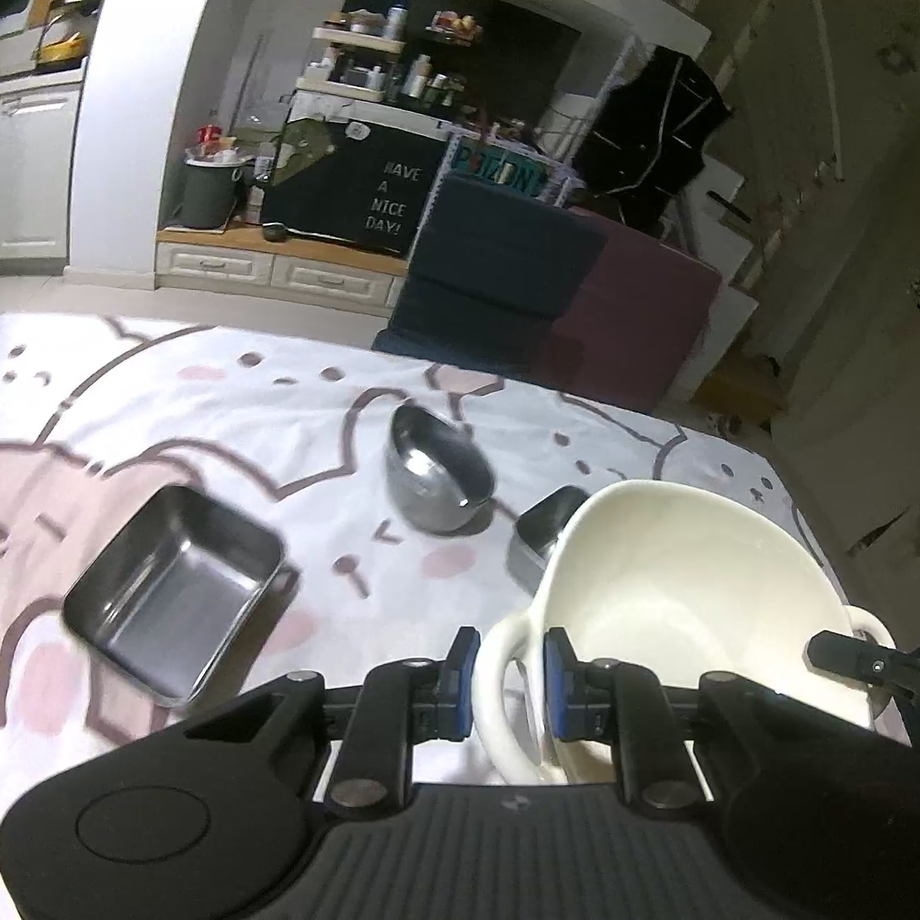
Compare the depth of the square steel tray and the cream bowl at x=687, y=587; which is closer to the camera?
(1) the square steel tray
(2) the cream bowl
2
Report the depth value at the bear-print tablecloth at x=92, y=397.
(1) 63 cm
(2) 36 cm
2
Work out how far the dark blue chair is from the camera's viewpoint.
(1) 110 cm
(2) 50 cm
1
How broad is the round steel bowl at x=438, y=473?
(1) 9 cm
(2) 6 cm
1
